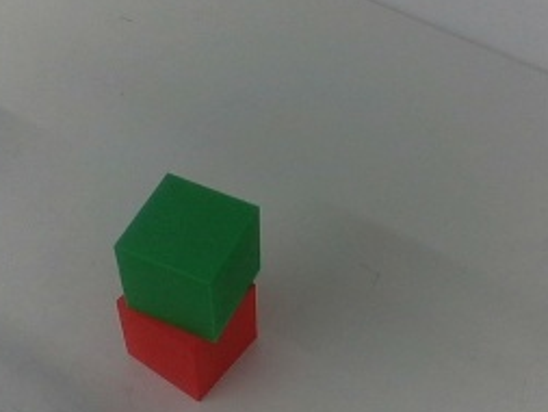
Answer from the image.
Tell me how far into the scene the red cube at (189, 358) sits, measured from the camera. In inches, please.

about 18.8 inches

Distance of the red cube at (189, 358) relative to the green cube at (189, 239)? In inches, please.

about 2.7 inches

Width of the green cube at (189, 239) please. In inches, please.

about 2.6 inches

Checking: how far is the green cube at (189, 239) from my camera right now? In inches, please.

about 17.3 inches

